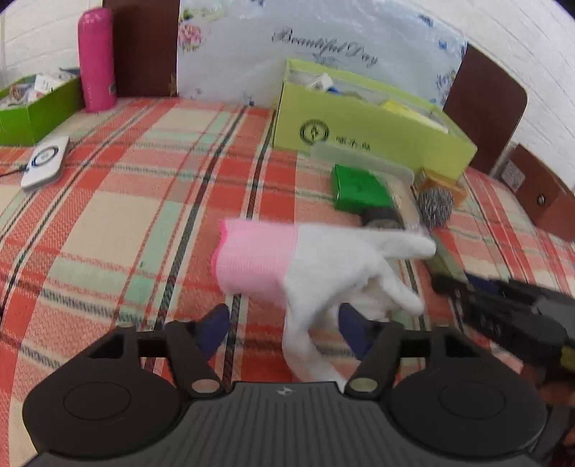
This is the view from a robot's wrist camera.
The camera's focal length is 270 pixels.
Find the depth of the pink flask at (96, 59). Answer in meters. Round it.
I'd say 0.28 meters.
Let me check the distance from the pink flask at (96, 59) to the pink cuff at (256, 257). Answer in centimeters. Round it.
That's roughly 44 centimeters.
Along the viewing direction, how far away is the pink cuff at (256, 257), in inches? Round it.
Its depth is about 6 inches.
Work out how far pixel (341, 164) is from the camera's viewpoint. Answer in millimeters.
It's 319 millimeters away.
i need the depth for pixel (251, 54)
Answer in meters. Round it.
I'd say 0.35 meters.
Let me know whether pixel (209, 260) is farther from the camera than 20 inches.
No
